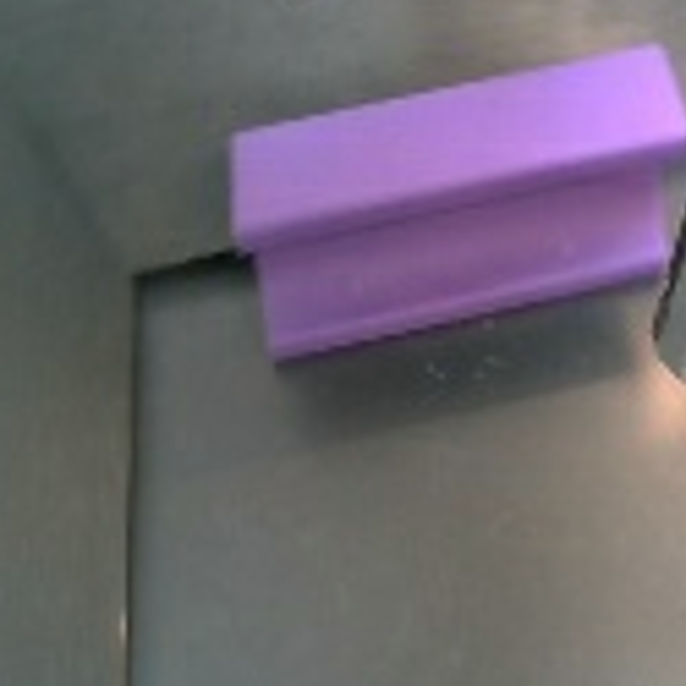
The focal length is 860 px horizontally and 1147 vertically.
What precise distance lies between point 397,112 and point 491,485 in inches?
3.93

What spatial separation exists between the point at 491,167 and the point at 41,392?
0.157m

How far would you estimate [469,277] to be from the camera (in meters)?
0.307

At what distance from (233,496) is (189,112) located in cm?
11.1

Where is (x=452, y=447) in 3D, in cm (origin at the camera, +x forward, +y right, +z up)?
(29.9, 3.8, -2.7)

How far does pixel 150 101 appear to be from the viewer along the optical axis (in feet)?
1.086

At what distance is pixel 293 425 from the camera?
0.312 meters

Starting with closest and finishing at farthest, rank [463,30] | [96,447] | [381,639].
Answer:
1. [381,639]
2. [96,447]
3. [463,30]

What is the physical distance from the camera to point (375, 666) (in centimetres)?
27.1

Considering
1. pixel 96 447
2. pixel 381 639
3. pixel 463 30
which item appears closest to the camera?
pixel 381 639

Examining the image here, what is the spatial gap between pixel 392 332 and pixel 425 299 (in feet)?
0.053

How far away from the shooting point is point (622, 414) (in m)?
0.294

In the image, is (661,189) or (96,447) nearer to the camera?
(96,447)

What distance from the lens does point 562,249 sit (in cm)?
30.3

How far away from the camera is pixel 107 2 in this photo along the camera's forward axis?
32.6 centimetres

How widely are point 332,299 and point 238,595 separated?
0.083 m

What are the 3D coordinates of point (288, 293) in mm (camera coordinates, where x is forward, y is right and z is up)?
(312, -19, 14)

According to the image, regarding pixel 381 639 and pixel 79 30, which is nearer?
pixel 381 639

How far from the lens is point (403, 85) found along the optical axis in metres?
0.328

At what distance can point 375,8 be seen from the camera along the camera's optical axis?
0.324 meters

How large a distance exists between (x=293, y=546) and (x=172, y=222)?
10.8cm

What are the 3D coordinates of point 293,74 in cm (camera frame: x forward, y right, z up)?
(32.8, -1.8, 7.7)
